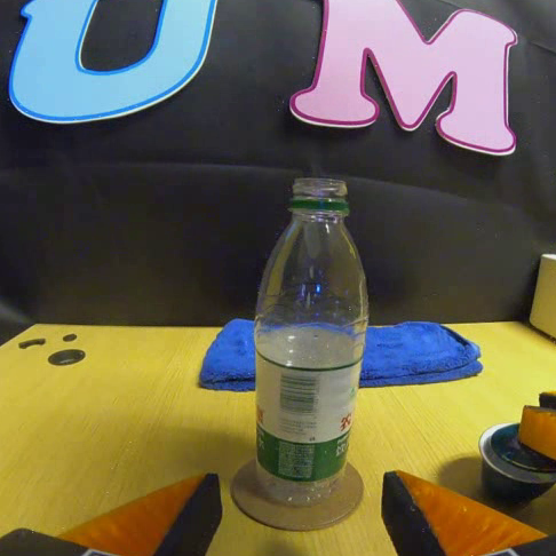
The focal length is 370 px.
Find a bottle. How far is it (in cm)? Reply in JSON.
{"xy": [310, 296], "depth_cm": 17.5}
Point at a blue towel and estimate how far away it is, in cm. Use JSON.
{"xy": [417, 354], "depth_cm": 44.1}
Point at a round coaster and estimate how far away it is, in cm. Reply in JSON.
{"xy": [285, 517], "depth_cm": 20.7}
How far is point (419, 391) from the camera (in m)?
0.388
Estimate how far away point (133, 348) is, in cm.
46.2
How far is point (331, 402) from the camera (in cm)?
19.1
